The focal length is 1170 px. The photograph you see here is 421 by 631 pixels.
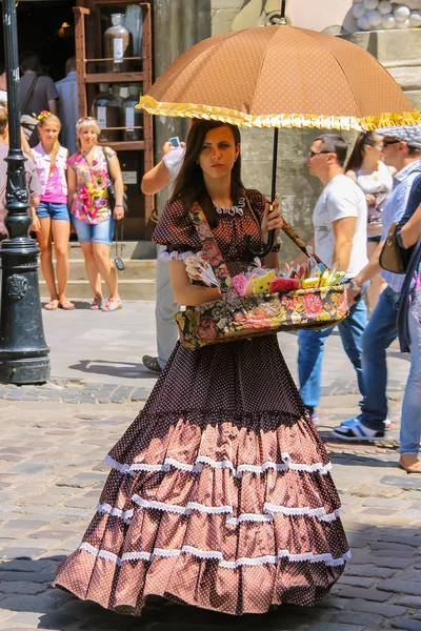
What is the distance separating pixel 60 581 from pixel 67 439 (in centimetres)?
281

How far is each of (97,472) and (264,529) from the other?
227cm

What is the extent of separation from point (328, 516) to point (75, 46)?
10352 millimetres

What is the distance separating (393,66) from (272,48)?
736 cm

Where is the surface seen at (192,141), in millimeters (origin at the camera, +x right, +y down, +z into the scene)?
(-65, -616, 4129)

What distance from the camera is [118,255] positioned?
1239 centimetres

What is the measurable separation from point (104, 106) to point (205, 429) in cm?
886

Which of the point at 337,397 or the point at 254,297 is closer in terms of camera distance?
the point at 254,297

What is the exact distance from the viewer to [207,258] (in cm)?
400

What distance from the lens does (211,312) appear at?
392 cm

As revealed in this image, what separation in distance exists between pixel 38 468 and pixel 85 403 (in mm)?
1584

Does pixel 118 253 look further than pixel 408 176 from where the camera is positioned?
Yes

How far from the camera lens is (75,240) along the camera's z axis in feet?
42.8

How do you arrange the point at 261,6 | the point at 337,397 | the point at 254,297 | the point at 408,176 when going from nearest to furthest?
the point at 254,297 → the point at 408,176 → the point at 337,397 → the point at 261,6

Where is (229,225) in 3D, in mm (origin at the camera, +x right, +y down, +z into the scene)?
(69, -320, 4148)

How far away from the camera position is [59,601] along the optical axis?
13.8ft

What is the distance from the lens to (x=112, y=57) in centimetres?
1240

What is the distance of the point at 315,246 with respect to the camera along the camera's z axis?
7.04 m

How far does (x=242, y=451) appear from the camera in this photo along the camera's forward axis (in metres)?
3.96

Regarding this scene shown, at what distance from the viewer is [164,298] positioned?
8125 mm

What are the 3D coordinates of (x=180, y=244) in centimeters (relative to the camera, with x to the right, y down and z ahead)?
(-10, -25, 406)

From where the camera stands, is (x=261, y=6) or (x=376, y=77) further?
(x=261, y=6)

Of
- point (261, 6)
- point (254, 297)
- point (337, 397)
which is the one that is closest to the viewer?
point (254, 297)
